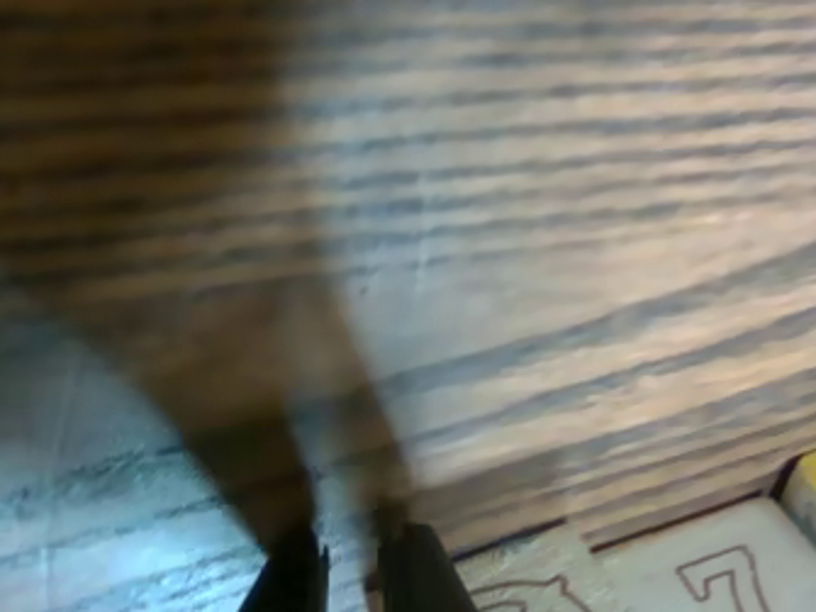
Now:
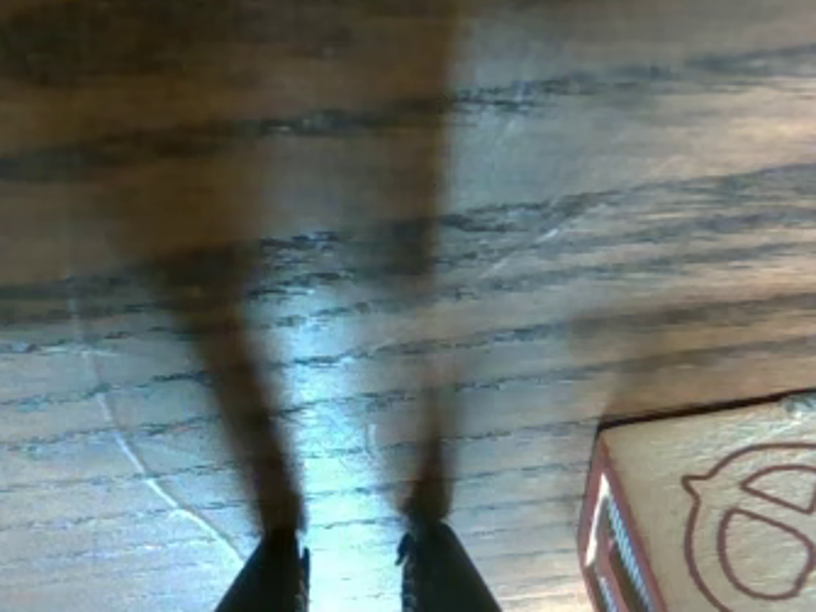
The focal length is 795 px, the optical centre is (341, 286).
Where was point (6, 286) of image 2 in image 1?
out of view
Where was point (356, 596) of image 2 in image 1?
out of view
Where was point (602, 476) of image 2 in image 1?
out of view
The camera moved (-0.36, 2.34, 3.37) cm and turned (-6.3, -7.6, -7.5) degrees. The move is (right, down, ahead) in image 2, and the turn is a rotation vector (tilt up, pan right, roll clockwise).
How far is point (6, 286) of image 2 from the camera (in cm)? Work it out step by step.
Match in image 1: out of view, so can't triangulate
Estimated depth ≈ 6.2 cm
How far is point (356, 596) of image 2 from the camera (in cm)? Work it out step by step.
Match in image 1: out of view, so can't triangulate
Estimated depth ≈ 10.7 cm
